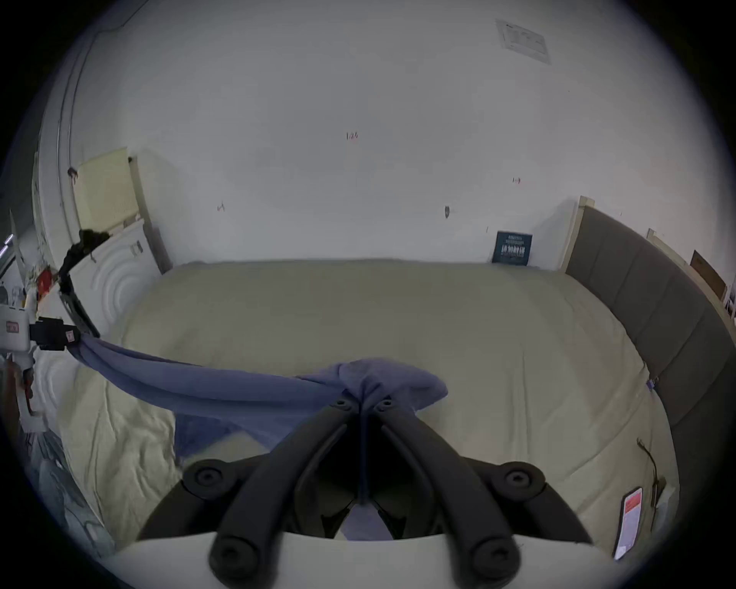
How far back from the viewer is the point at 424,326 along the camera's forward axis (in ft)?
1.635

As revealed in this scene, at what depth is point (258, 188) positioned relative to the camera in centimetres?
74.9

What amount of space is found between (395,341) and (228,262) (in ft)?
3.098

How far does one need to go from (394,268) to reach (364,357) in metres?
0.396

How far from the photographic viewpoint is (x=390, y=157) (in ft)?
2.133

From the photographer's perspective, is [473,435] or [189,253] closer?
[473,435]

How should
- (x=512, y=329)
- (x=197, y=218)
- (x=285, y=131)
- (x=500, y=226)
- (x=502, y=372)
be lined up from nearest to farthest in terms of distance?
(x=502, y=372) → (x=512, y=329) → (x=285, y=131) → (x=500, y=226) → (x=197, y=218)

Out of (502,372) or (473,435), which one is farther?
(502,372)

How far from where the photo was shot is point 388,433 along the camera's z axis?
7.1 centimetres

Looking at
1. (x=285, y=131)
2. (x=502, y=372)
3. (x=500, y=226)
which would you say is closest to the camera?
(x=502, y=372)

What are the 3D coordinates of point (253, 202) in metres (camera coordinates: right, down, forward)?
(-0.487, -0.391, 0.786)

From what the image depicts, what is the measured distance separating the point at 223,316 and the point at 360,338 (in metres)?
0.422

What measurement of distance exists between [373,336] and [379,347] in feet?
0.123

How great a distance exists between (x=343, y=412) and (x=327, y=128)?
82.7cm

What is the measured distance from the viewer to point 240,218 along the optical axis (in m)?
0.832

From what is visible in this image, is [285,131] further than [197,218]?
No

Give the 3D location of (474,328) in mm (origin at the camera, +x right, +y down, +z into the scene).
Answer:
(255, 79, 478)

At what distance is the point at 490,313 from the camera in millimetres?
517

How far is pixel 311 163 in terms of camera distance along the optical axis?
2.249 ft

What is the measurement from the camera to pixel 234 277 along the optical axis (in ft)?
2.517

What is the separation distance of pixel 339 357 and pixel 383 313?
0.167 meters

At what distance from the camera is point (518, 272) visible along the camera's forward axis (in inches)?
27.59

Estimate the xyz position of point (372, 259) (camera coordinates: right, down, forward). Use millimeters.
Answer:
(16, -135, 827)
